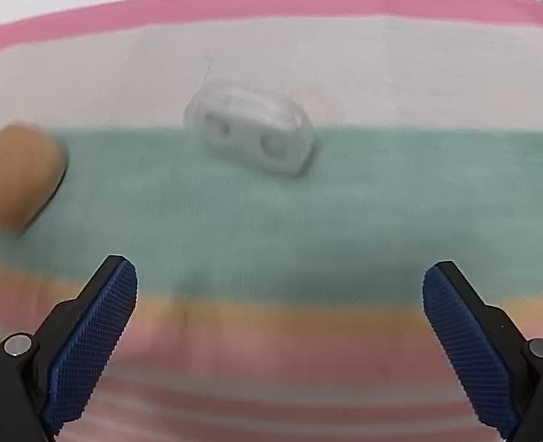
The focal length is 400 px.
[request] When you look at this photo, can you tell me which of the two, point (173, 68) or point (293, 265), is positioned farther away from the camera that took it? Tell me briefly.
[reply] As for point (173, 68) and point (293, 265), the farther away is point (173, 68).
[request] Tell me the distance from the viewpoint to point (185, 13). Tell me briefly.
[reply] In camera coordinates, point (185, 13) has a depth of 22.5 cm.
[request] Estimate how far from the lens point (110, 439) is. Tell me briefly.
[reply] The estimated depth of point (110, 439) from the camera is 14.4 cm.
[request] Straight-line distance, point (430, 109) to point (173, 68)? Tell me briefly.
[reply] Point (173, 68) lies at a distance from point (430, 109) of about 14.1 cm.
[request] what depth is point (430, 109) at
Tell me briefly.
[reply] The distance from the camera to point (430, 109) is 18.0 cm.
